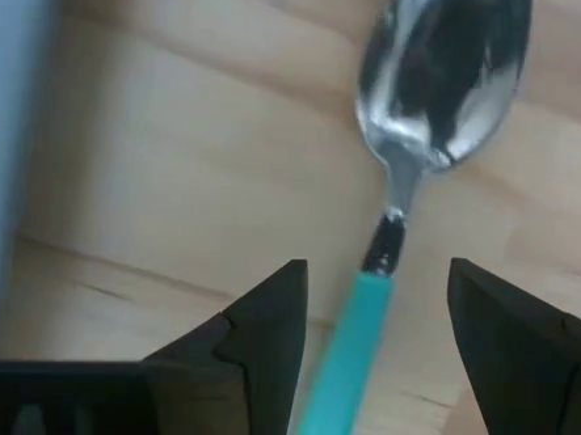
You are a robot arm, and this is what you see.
- camera depth of the teal handle near (x=352, y=347): 13.2 cm
- TCP correction for the teal handle near (x=352, y=347): Left by 0.6 cm / down by 3.3 cm
